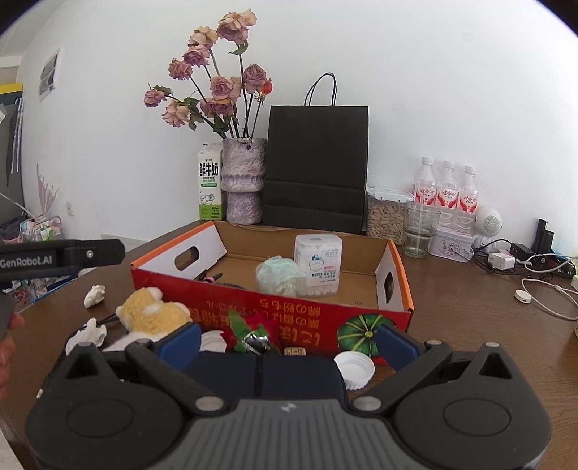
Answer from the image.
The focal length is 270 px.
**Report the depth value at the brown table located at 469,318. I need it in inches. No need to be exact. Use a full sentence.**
From where the picture was taken, the brown table located at 469,318 is about 13 inches away.

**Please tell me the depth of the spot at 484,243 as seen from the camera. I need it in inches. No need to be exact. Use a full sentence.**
The depth of the spot at 484,243 is 23 inches.

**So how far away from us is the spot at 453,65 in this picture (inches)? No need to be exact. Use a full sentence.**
From where the picture was taken, the spot at 453,65 is about 19 inches away.

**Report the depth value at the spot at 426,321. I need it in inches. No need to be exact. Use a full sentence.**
The camera is separated from the spot at 426,321 by 13 inches.

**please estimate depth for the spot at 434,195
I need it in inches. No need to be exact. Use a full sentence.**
The spot at 434,195 appears at a camera distance of 23 inches.

